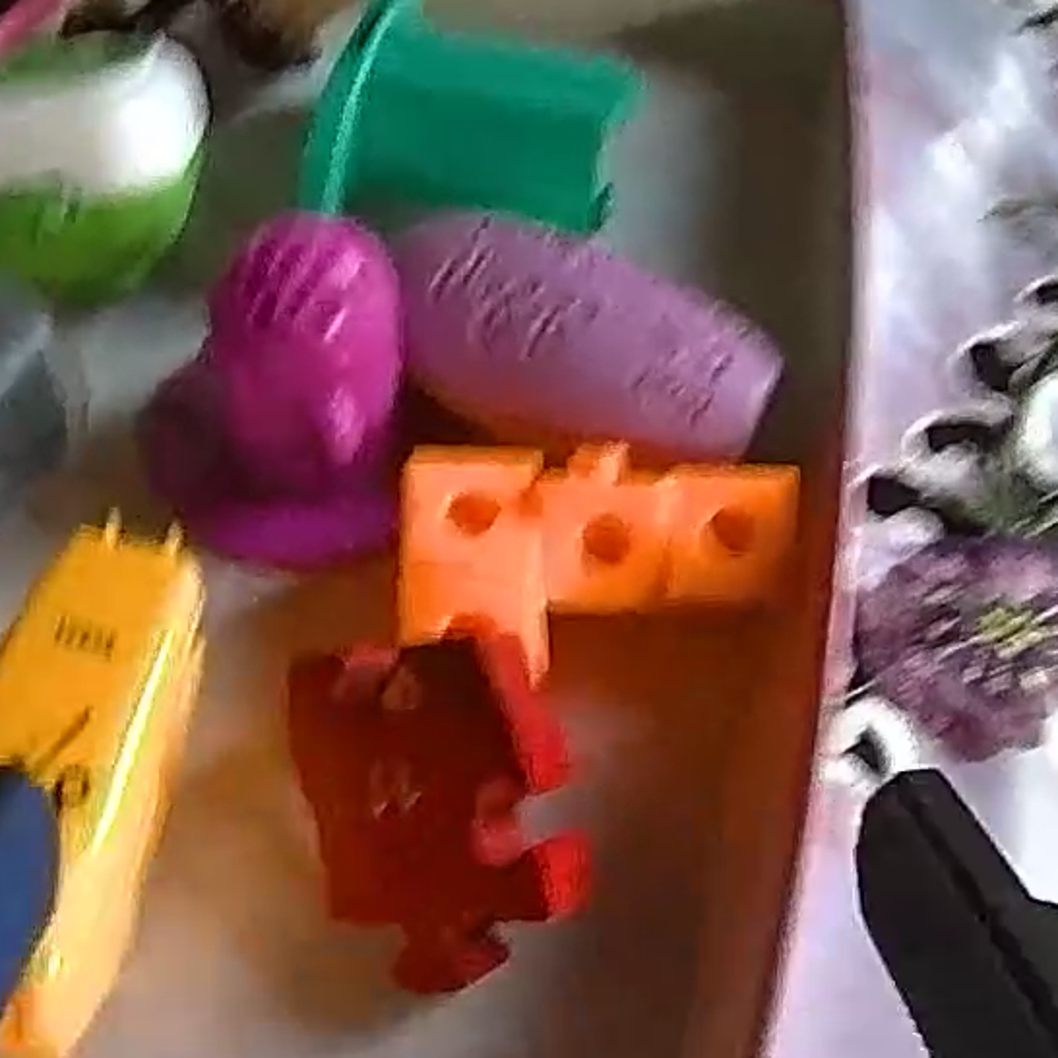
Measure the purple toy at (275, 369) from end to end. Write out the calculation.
Real span ≈ 5.7 cm
Endpoints: (261, 572), (287, 213)
Apparent span = √((287 - 261)² + (572 - 213)²) = 360 px
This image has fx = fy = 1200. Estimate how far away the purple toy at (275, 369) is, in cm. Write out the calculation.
Distance = focal length × real span / apparent span = 1200 × 5.7 / 360 = 19.0 cm
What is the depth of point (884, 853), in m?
0.096
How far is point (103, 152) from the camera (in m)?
0.184
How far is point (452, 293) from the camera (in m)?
0.194
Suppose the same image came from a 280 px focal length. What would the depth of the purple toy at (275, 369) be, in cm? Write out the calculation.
Distance = focal length × real span / apparent span = 280 × 5.7 / 360 = 4.4 cm
